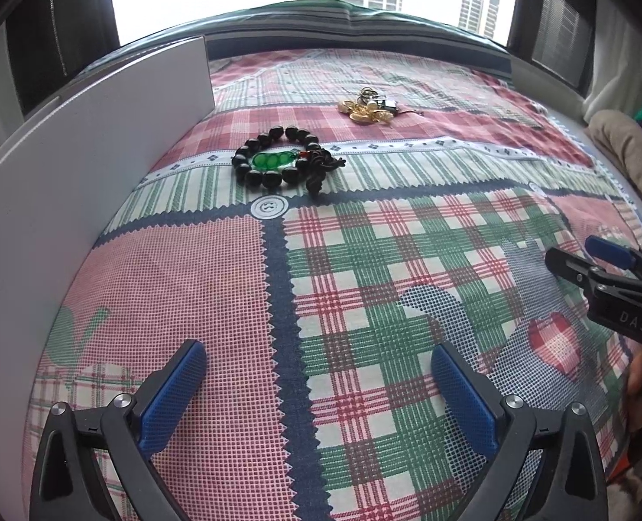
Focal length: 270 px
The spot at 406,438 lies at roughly 8.7 cm from the camera.
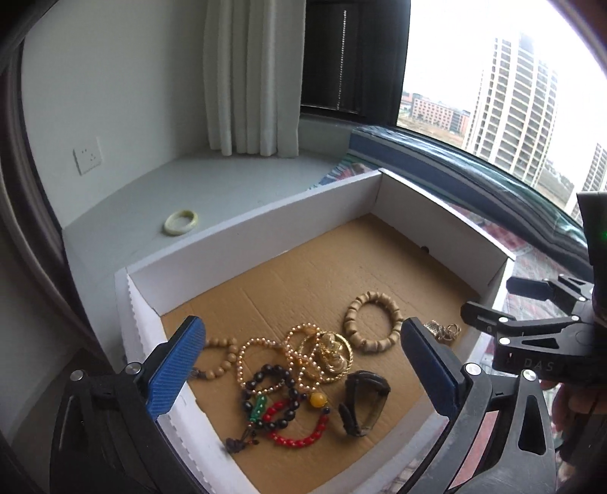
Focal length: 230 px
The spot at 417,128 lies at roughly 65.7 cm from the camera.
